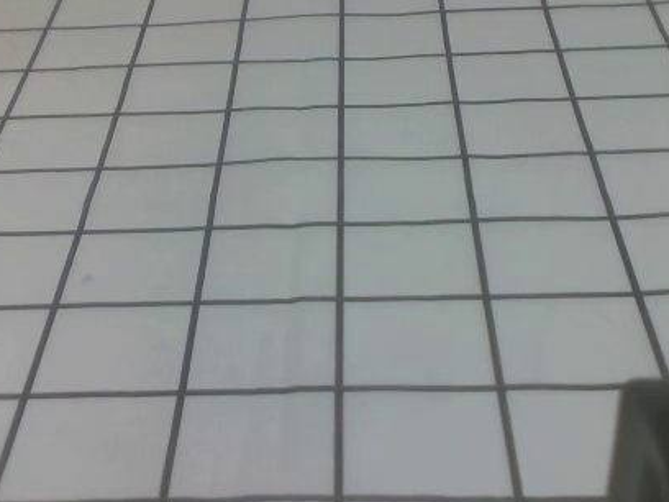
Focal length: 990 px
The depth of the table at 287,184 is 36.9cm.
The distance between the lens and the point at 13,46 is 45.9cm.
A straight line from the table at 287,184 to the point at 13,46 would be 17.4cm long.
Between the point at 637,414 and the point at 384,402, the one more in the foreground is the point at 637,414.
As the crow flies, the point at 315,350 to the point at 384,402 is 3.0cm.
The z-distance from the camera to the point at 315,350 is 30.3cm.
